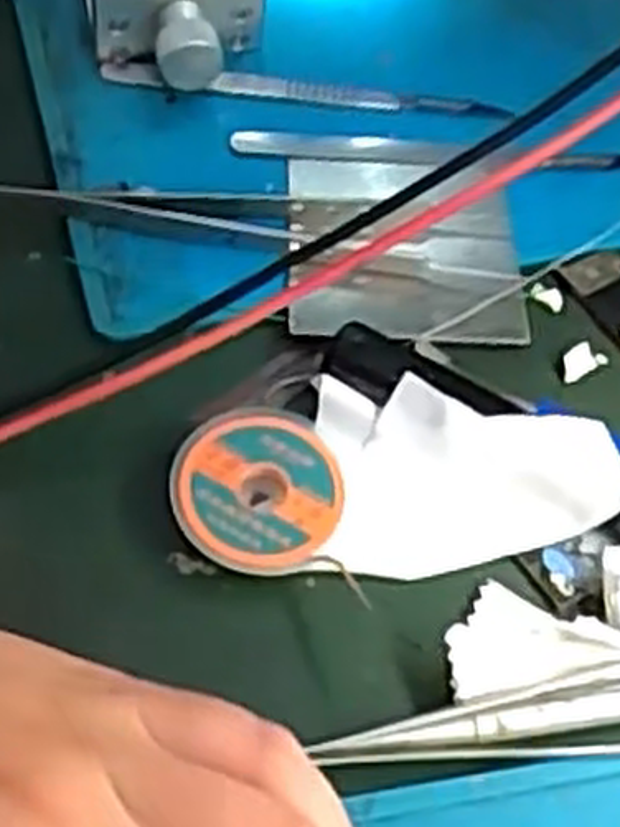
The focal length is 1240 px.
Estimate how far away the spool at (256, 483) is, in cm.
31.7
